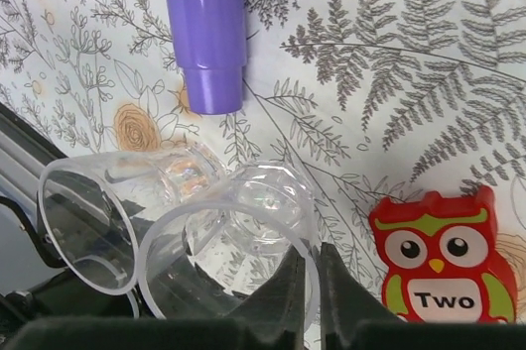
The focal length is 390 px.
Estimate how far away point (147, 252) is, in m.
0.15
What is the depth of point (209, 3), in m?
0.15
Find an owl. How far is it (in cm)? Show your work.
Location: (449, 274)
Edge pixels: (388, 269), (498, 253)
Apparent size = sqrt((498 - 388)^2 + (269 - 253)^2) = 111 px
Actual size ≈ 4.4 cm
Distance from the camera = focal length * actual size / apparent size = 390 * 4.4 / 111 = 15.5 cm
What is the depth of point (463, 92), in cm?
14.7
